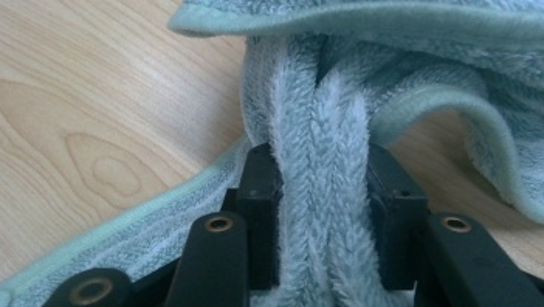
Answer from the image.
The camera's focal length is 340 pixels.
So how far away from us is the point at [377, 135] in this picture? It's about 9.9 cm away.
So how far away from us is the point at [439, 14] in this picture? It's about 8.0 cm away.
So how far away from us is the point at [471, 98] in this picture? It's about 9.0 cm away.
So how far away from us is the point at [394, 228] in this picture? It's about 7.5 cm away.
So how far away from us is the point at [245, 191] in this picture? It's about 7.8 cm away.
So how far away from us is the point at [48, 272] in this picture? It's about 10.8 cm away.
what is distance between the point at [394, 228] and the point at [219, 95] approx 11.5 cm
For the log: distance between the point at [471, 98] and the point at [439, 14]? Somewhere around 2.5 cm.
